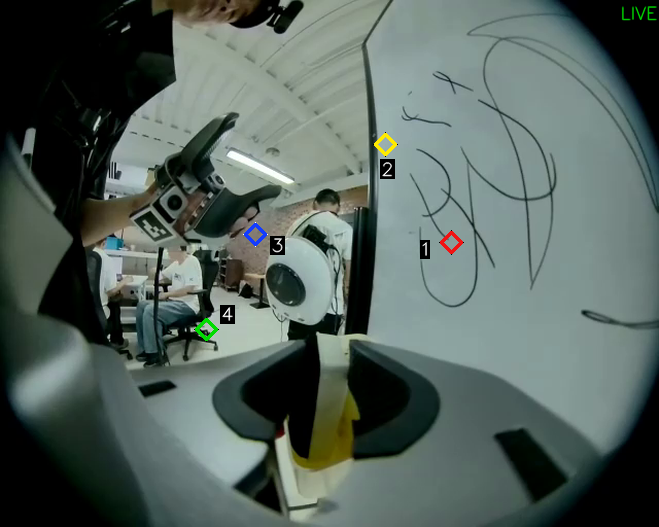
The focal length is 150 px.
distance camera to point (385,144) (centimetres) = 16
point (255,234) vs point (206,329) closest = point (206,329)
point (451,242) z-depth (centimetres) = 9
